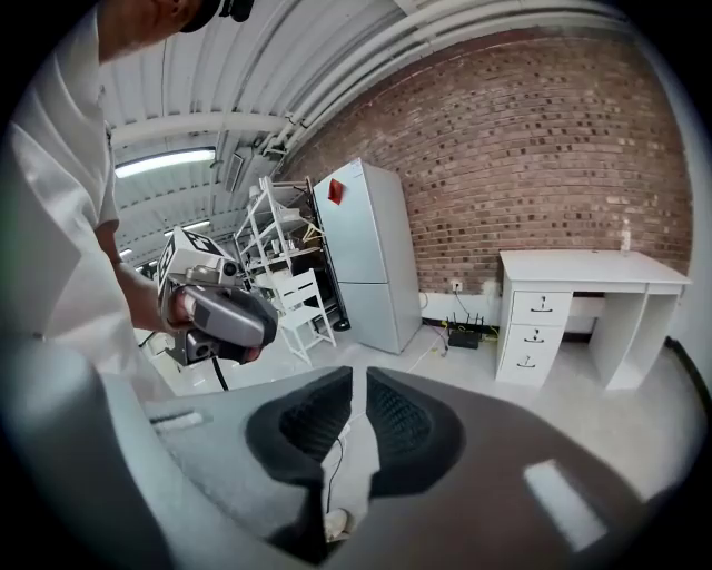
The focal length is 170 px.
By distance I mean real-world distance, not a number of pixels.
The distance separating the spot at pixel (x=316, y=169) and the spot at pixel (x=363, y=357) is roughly 2.39 meters.
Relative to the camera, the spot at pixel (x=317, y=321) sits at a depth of 2.33 meters.
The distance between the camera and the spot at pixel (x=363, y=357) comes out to 1.48 meters.
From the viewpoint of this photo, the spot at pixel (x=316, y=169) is 2.02 meters away.
